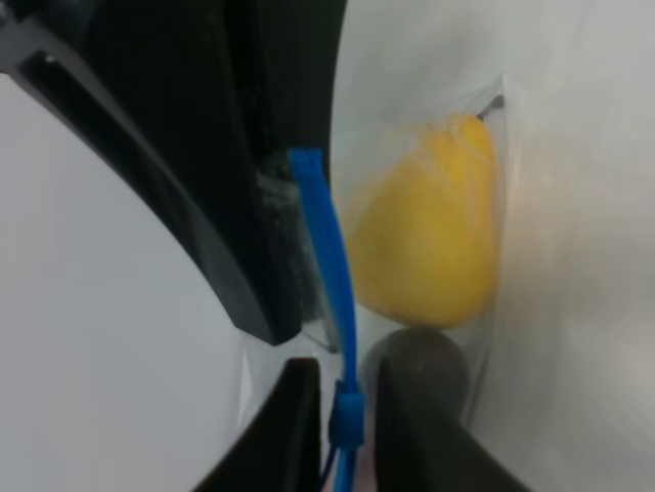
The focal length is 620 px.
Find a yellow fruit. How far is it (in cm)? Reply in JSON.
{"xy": [429, 247], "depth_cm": 21.0}
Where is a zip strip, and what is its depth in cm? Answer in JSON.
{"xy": [330, 257], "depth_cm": 11.2}
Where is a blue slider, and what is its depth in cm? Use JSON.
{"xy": [346, 417], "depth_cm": 11.9}
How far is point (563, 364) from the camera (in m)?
0.237
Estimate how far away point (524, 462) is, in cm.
24.9
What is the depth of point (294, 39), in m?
0.102
